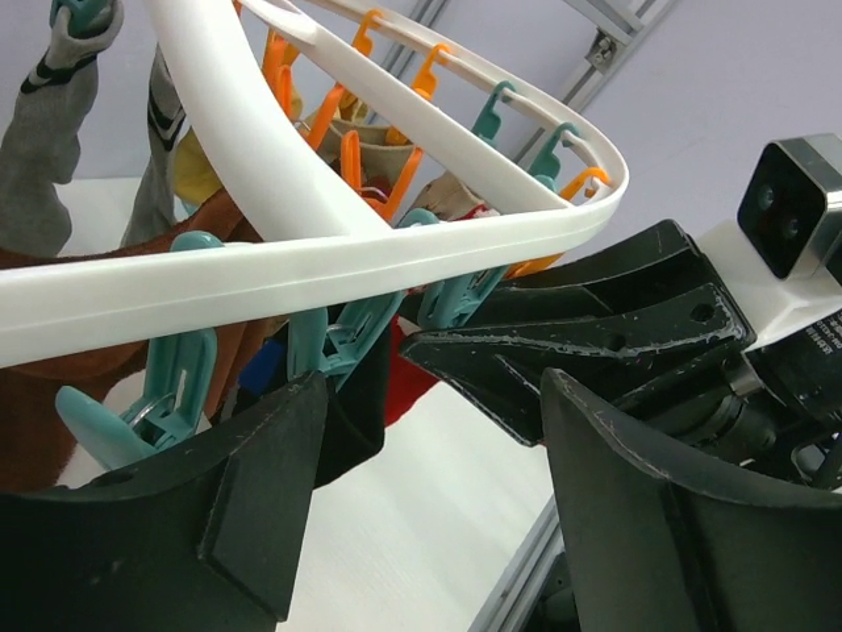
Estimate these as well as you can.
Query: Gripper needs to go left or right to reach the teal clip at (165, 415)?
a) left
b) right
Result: a) left
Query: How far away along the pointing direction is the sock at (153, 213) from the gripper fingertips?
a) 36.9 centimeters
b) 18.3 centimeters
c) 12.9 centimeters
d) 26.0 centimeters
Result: c) 12.9 centimeters
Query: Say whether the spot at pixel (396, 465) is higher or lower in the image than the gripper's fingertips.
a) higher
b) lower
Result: b) lower
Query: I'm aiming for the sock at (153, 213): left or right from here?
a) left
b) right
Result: a) left
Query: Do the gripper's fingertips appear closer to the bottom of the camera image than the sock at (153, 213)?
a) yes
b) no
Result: a) yes
